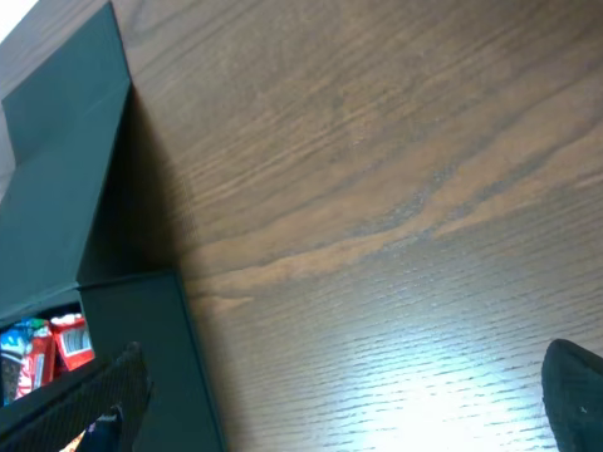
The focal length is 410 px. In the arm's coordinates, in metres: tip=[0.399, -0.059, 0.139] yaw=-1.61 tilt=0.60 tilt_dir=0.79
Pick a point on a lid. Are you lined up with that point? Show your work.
Lid: at (64, 106)
Going straight down, the gripper lands at: (460, 278)
Error right in the picture ≈ -0.376 m
Error up in the picture ≈ 0.135 m
Picture right, in the arm's axes = (cos(yaw), sin(yaw)) = (cos(-1.61), sin(-1.61)) = (-0.039, -0.999)
Picture up, in the arm's axes = (-sin(yaw), cos(yaw)) = (0.999, -0.039)
Move = error right × picture right + error up × picture up = -0.376 × (-0.039, -0.999) + 0.135 × (0.999, -0.039) = (0.150, 0.370) m
Target = tip + move = (0.399, -0.059) + (0.150, 0.370) = (0.549, 0.311) m
Length of the move = √(0.150² + 0.370²) = 0.399 m
Lined up (within 0.02 m)? 0.399 ≥ 0.02, so no
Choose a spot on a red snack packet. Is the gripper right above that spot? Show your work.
Red snack packet: at (70, 333)
Going straight down, the gripper lands at: (460, 278)
Error right in the picture ≈ -0.296 m
Error up in the picture ≈ -0.064 m
Picture right, in the arm's axes = (cos(yaw), sin(yaw)) = (cos(-1.61), sin(-1.61)) = (-0.039, -0.999)
Picture up, in the arm's axes = (-sin(yaw), cos(yaw)) = (0.999, -0.039)
Move = error right × picture right + error up × picture up = -0.296 × (-0.039, -0.999) + (-0.064) × (0.999, -0.039) = (-0.052, 0.298) m
Target = tip + move = (0.399, -0.059) + (-0.052, 0.298) = (0.347, 0.239) m
Length of the move = √((-0.052)² + 0.298²) = 0.303 m
Lined up (within 0.02 m)? 0.303 ≥ 0.02, so no
